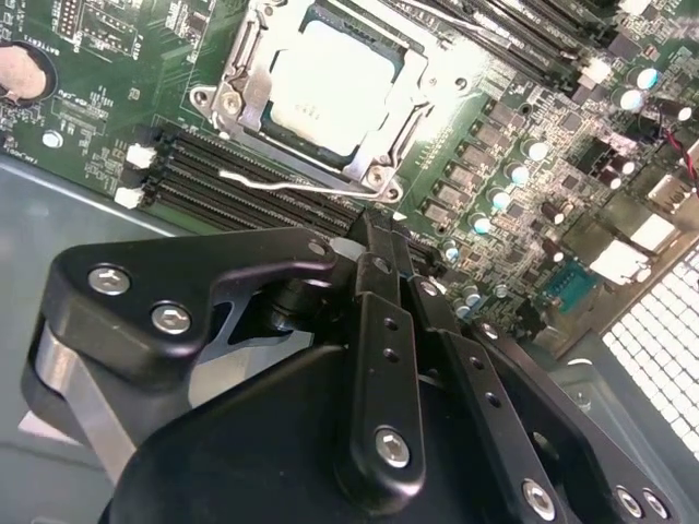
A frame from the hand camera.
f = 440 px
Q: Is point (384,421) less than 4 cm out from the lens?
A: No.
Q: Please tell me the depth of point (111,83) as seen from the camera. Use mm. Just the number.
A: 178
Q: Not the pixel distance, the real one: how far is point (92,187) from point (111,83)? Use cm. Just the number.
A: 5.0
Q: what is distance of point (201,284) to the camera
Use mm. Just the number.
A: 79
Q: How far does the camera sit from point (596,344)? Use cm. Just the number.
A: 20.8
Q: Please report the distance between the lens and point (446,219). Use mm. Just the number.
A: 214
